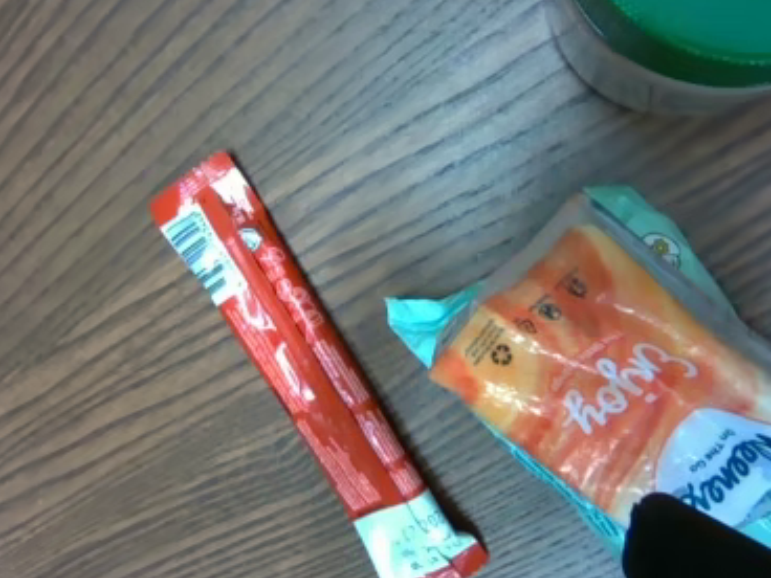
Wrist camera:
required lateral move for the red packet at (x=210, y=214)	left
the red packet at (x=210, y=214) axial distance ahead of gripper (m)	0.14
